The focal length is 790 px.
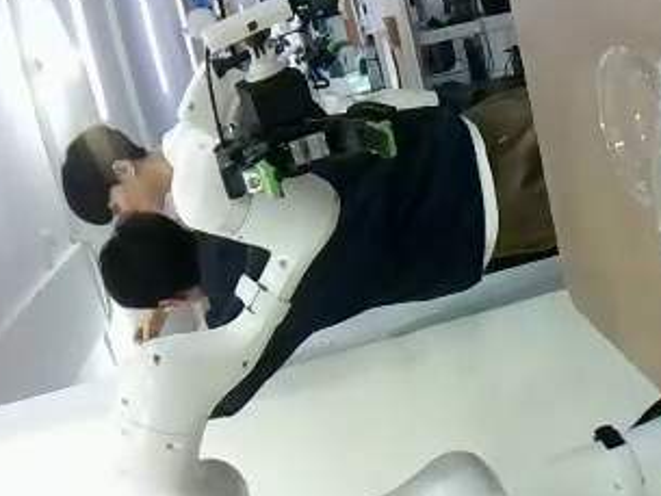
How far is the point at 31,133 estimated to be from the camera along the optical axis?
156.78 inches

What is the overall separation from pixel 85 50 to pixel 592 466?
4864 mm

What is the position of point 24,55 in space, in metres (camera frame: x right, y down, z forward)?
(-1.724, -1.070, 4.045)

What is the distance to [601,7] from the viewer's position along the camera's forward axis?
0.645 m

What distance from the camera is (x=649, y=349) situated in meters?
0.746

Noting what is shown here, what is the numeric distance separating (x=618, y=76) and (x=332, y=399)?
1.524 meters

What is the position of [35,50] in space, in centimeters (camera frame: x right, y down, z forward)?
(-173.1, -113.7, 422.0)

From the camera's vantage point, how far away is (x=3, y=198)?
3.527 meters

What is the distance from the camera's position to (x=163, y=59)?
20.581ft

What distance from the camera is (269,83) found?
0.622 metres

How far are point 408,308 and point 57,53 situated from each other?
3475 millimetres

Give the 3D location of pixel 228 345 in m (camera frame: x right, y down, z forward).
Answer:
(-0.117, 0.109, 0.874)

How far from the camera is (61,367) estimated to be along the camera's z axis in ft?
12.211

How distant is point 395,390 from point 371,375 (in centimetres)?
7.2

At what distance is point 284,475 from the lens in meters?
1.926

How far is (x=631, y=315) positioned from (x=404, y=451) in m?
1.231

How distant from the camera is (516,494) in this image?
2.784 feet
